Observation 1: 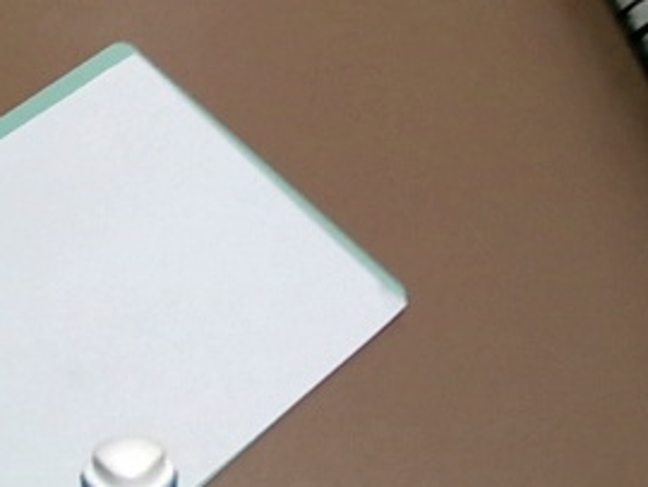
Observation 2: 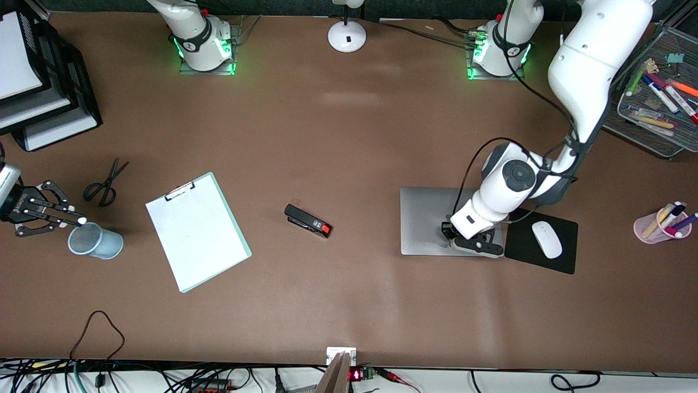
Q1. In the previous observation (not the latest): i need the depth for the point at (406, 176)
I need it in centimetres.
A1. 50.1

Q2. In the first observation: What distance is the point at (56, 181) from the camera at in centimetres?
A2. 46.9

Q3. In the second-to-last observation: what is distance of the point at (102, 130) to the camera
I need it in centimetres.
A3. 48.9

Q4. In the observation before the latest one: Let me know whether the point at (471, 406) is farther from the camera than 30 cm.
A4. Yes.

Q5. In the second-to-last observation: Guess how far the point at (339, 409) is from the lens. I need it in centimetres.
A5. 43.0

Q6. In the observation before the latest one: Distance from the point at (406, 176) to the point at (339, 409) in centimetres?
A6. 13.6

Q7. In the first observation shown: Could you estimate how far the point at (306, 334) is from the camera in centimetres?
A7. 44.5

